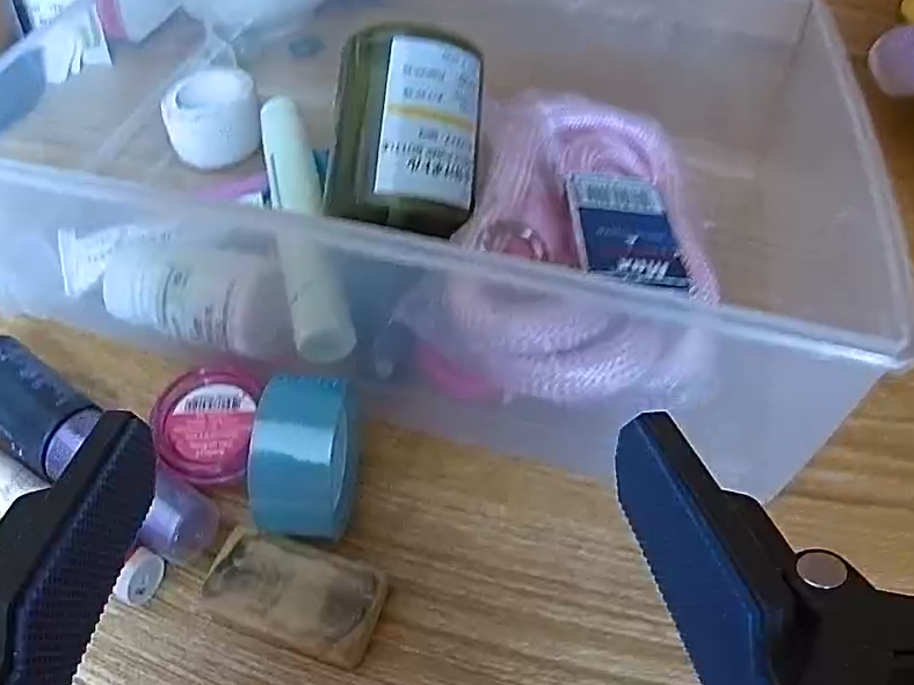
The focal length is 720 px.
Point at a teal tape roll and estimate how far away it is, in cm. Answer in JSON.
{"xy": [302, 457], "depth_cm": 14.9}
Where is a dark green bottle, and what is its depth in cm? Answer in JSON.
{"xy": [405, 154], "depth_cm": 18.0}
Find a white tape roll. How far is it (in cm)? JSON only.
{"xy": [211, 111], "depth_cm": 25.9}
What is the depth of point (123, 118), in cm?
26.9
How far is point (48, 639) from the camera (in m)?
0.067
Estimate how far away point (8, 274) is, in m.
0.212
